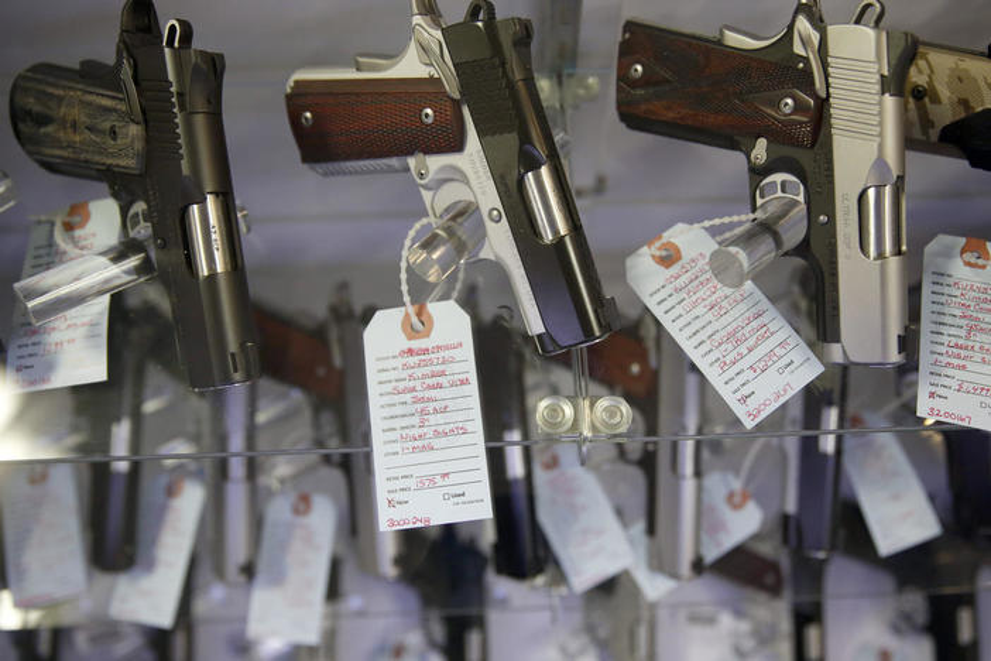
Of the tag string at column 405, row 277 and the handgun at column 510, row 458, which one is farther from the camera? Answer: handgun
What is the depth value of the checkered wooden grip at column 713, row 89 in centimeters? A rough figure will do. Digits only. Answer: 55
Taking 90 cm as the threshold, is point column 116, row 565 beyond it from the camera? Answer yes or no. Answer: no
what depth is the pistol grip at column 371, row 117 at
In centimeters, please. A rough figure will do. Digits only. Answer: 55
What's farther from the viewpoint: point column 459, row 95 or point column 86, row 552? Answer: point column 86, row 552
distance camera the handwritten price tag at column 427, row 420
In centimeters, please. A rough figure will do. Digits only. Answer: 53
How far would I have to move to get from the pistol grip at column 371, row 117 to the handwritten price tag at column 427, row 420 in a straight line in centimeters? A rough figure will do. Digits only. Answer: 15
